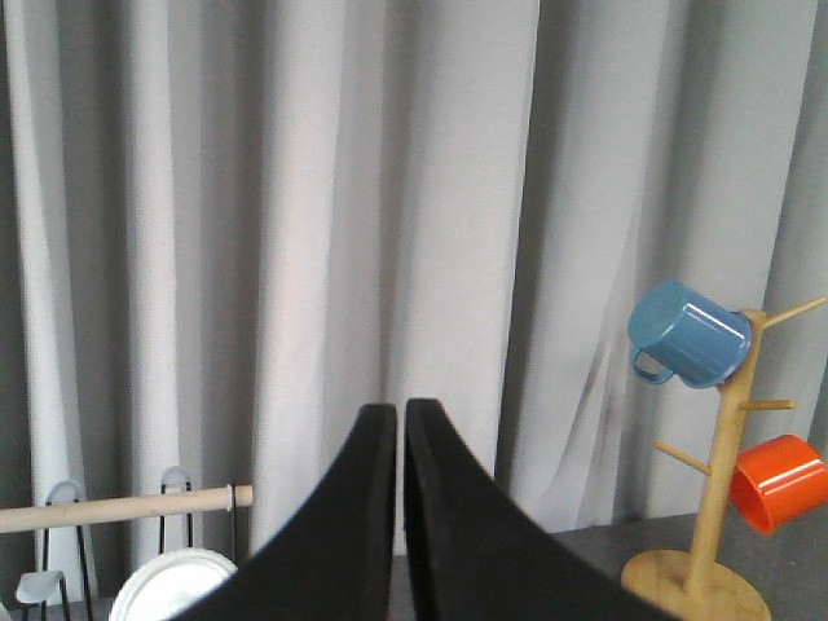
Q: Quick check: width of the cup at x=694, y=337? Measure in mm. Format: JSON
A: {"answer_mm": 98}
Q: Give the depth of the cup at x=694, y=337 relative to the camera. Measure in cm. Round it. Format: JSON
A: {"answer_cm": 51}
